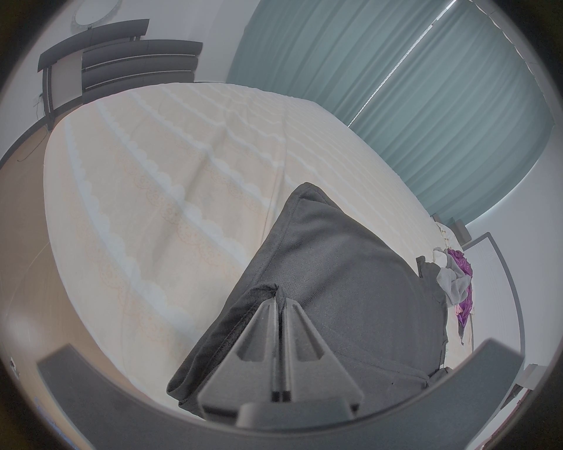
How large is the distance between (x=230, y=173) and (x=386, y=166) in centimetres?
114.2

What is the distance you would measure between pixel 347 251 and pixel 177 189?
0.22 m

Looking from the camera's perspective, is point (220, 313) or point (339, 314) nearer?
point (220, 313)

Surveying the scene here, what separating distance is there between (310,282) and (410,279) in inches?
10.97

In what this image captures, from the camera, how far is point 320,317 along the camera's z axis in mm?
132

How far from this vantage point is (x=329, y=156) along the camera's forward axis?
0.39 m

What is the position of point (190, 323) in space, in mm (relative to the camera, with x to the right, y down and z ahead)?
(-69, 76, 94)

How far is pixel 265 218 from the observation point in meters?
0.18

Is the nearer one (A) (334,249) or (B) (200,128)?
(A) (334,249)

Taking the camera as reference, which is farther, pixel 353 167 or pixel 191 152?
pixel 353 167

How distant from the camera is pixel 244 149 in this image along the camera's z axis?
0.23 metres

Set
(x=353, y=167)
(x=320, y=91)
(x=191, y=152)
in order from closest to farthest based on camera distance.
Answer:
(x=191, y=152) < (x=353, y=167) < (x=320, y=91)

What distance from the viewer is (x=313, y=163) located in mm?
314

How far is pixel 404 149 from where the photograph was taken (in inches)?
42.27

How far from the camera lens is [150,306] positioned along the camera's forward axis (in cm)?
8.5

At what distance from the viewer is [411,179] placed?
1174 mm

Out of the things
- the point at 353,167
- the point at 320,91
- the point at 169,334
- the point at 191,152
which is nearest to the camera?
the point at 169,334

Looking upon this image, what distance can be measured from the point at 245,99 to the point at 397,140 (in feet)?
4.67

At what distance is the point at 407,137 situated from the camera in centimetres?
100.0

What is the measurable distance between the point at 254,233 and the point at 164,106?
12.41 inches

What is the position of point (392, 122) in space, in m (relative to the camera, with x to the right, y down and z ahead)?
(1.005, -0.921, 1.001)

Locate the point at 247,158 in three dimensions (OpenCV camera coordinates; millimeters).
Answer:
(-50, -102, 220)

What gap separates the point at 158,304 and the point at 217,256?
0.06 meters
